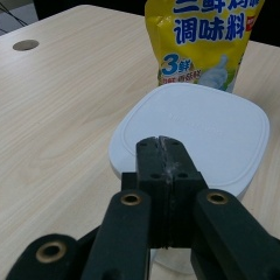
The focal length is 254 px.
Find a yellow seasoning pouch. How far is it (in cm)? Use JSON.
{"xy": [202, 40], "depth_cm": 23.1}
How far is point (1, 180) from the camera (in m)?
0.251
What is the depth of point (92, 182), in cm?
25.0
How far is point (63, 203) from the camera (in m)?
0.233
